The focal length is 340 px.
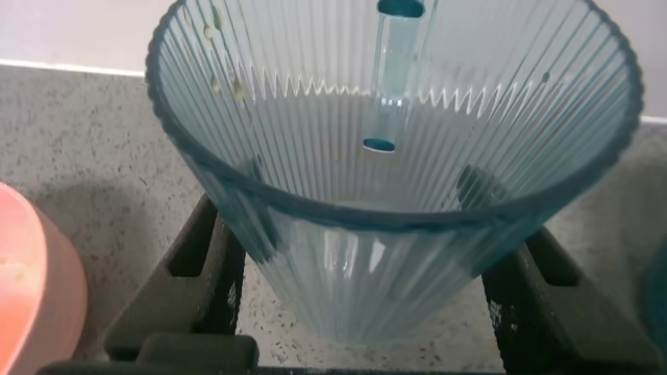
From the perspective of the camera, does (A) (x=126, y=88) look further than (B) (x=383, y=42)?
Yes

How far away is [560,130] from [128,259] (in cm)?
25.0

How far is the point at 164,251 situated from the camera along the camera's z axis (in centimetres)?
23.0

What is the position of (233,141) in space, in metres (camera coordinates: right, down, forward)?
(-0.031, -0.016, 0.109)

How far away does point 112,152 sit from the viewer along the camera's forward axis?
0.272 metres

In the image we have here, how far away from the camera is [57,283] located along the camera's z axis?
157 millimetres

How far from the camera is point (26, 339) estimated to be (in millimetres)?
137

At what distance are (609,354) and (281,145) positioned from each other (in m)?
0.115

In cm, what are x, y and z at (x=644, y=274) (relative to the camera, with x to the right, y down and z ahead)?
(19.6, 5.2, 21.0)

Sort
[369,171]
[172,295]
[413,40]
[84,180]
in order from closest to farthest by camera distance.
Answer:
[172,295], [413,40], [369,171], [84,180]

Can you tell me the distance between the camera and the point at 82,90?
308 mm

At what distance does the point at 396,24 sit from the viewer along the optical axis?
0.119 metres

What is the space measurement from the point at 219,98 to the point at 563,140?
0.312ft

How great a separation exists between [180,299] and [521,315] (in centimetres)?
8.0

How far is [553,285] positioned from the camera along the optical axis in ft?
0.252

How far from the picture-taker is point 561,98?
9.0 cm

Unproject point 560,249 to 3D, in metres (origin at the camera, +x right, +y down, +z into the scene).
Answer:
(0.057, 0.015, 0.084)

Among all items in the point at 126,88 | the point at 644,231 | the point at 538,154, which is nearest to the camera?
the point at 538,154

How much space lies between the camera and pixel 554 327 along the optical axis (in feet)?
0.229

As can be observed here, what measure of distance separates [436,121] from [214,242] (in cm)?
9.6

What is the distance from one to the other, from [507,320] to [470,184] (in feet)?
0.166

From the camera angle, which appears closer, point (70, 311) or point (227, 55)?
point (227, 55)
